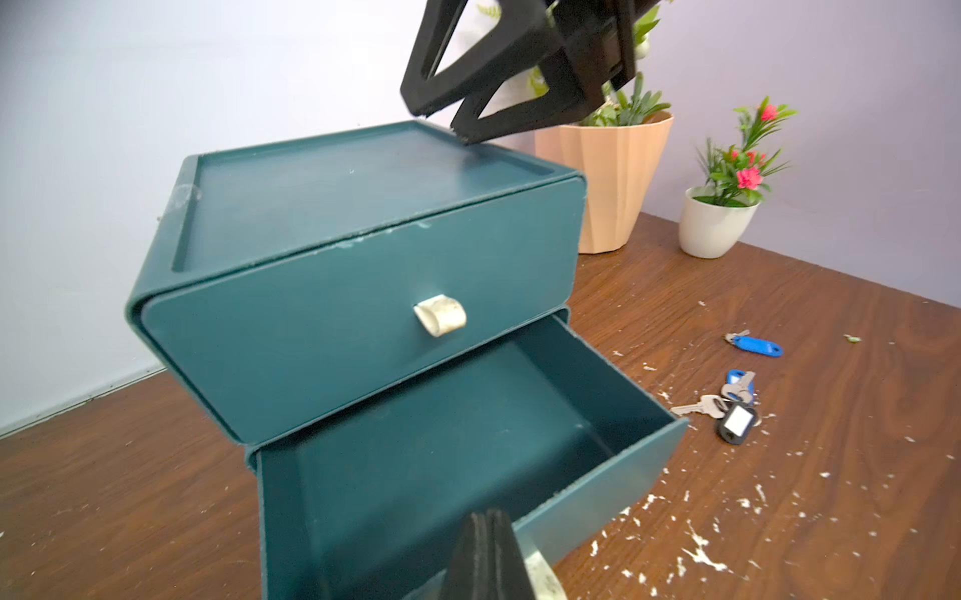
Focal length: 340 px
How long is the drawer at (285,338), measured along its longest visible side?
a. 184 mm b. 845 mm c. 1810 mm d. 394 mm
a.
From where this photo was taken, how far away is the black-tagged key at (736,423)?
a. 559 mm b. 312 mm
b.
Of the silver key at (712,405) and the drawer at (285,338), which lies nearer to the camera?
a. the silver key b. the drawer
b.
